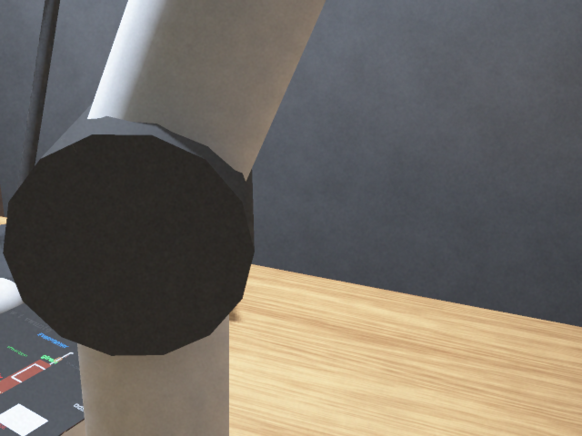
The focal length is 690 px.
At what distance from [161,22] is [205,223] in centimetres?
6.6

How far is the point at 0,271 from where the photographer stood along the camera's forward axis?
0.59m

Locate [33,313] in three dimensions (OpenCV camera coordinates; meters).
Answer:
(-0.185, 0.069, 0.494)

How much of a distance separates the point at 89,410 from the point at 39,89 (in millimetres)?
391

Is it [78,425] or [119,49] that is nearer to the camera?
[119,49]

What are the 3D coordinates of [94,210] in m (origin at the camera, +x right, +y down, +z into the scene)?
(-0.063, -0.002, 0.221)

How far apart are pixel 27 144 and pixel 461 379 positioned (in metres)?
0.41

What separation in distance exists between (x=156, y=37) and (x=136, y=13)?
0.50 inches

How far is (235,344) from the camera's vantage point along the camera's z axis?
1.738 feet

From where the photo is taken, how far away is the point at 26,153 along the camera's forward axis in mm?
609

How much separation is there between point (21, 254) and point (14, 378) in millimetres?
229

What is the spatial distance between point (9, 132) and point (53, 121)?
89 mm

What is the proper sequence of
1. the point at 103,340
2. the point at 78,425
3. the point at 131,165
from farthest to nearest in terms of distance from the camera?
the point at 78,425 > the point at 103,340 > the point at 131,165

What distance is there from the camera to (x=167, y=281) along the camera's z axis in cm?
23.3

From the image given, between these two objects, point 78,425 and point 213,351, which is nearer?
point 213,351

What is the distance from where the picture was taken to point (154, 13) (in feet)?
0.72

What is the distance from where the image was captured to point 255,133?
0.794 feet

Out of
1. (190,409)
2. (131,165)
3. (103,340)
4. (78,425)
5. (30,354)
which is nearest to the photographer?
(131,165)

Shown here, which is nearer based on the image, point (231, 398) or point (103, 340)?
point (103, 340)

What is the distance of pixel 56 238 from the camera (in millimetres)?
224

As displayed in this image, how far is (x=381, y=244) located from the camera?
92.0 centimetres

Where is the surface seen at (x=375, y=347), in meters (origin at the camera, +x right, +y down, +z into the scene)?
(0.065, 0.100, 0.533)

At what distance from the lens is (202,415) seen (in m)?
0.28
